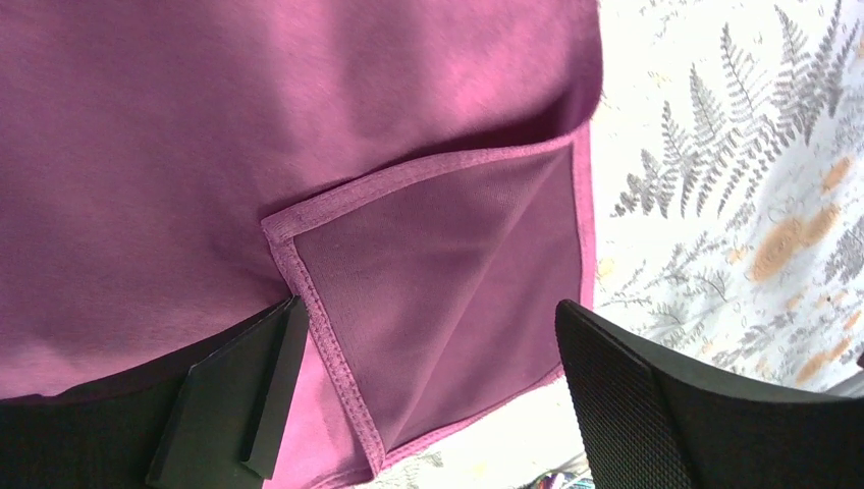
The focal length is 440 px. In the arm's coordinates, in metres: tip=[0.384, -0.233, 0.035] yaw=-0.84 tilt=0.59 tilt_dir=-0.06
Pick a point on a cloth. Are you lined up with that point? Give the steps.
Cloth: at (364, 124)
Where the gripper would land: (410, 283)
Offset right in the picture ≈ -0.012 m
Offset up in the picture ≈ 0.058 m
Picture right, in the arm's axes = (cos(yaw), sin(yaw)) = (cos(-0.84), sin(-0.84)) = (0.667, -0.745)
Picture up, in the arm's axes = (-sin(yaw), cos(yaw)) = (0.745, 0.667)
Move = offset right · picture right + offset up · picture up = -0.012 · (0.667, -0.745) + 0.058 · (0.745, 0.667) = (0.035, 0.048) m
Target = tip + move = (0.384, -0.233) + (0.035, 0.048) = (0.419, -0.185) m
Distance to move = √(0.035² + 0.048²) = 0.059 m
Lined up (within 0.02 m)? 0.059 ≥ 0.02, so no
